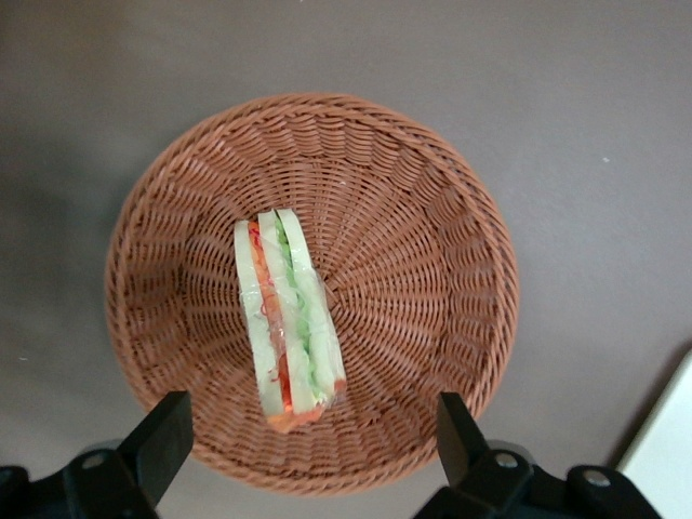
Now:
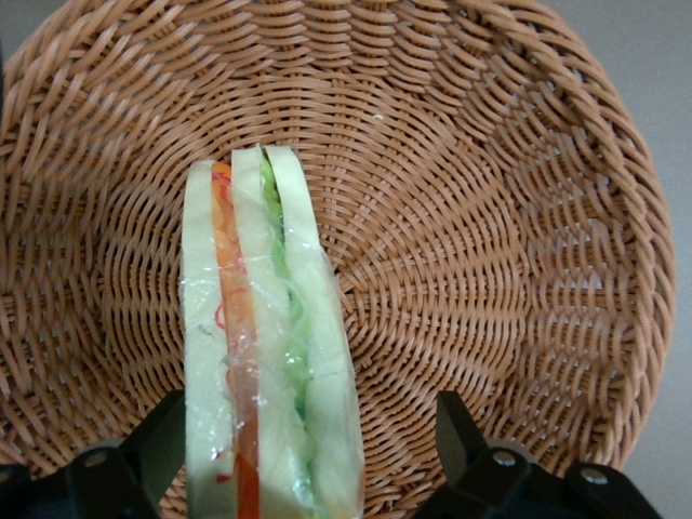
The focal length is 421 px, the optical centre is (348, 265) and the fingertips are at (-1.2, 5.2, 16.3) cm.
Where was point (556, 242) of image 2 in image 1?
[457, 249]
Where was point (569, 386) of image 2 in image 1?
[471, 335]
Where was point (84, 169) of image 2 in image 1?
[173, 231]
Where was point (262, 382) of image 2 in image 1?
[287, 338]
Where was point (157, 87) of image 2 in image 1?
[211, 180]
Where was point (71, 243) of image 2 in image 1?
[167, 275]
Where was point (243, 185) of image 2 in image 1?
[267, 235]
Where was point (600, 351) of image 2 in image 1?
[484, 312]
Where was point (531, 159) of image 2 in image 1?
[435, 201]
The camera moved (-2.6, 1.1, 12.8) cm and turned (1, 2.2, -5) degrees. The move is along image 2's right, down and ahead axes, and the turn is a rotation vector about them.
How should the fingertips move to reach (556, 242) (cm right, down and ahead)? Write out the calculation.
In image 1: (457, 249)
Lens distortion: small
Corrected for the turn = (457, 249) rotated by (-1, -2.2, 5) degrees = (441, 265)
Disparity in x = 441 - 556 = -115 px
Pixels from centre = 441 - 348 = 93 px
Depth = (focal length × move right - pixels from centre × move ahead) / disparity = (421 × (-2.6) - 93 × 12.8) / (-115) = (-1094.6 - 1190.4) / (-115) = -2285 / (-115) = 19.9 cm
Right of the camera = (x - centre x) × depth / focal length = (556 - 348) × 19.9 / 421 = 9.8 cm
Down from the camera = (y - centre y) × depth / focal length = (242 - 265) × 19.9 / 421 = -1.1 cm
Offset = (right, down, depth) - fingertips = (9.8, -1.1, 19.9) - (-1.2, 5.2, 16.3) = (11.0, -6.3, 3.6) cm
Between the fingers? no
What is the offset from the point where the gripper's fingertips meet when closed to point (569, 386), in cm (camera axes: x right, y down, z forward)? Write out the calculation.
In image 1: (471, 335)
Lens distortion: small
Corrected for the turn = (471, 335) rotated by (-1, -2.2, 5) degrees = (447, 352)
Disparity in x = 447 - 569 = -122 px
Pixels from centre = 447 - 348 = 99 px
Depth = (focal length × move right - pixels from centre × move ahead) / disparity = (421 × (-2.6) - 99 × 12.8) / (-122) = (-1094.6 - 1267.2) / (-122) = -2361.8 / (-122) = 19.4 cm
Right of the camera = (x - centre x) × depth / focal length = (569 - 348) × 19.4 / 421 = 10.2 cm
Down from the camera = (y - centre y) × depth / focal length = (386 - 265) × 19.4 / 421 = 5.6 cm
Offset = (right, down, depth) - fingertips = (10.2, 5.6, 19.4) - (-1.2, 5.2, 16.3) = (11.4, 0.4, 3.1) cm
Between the fingers? no
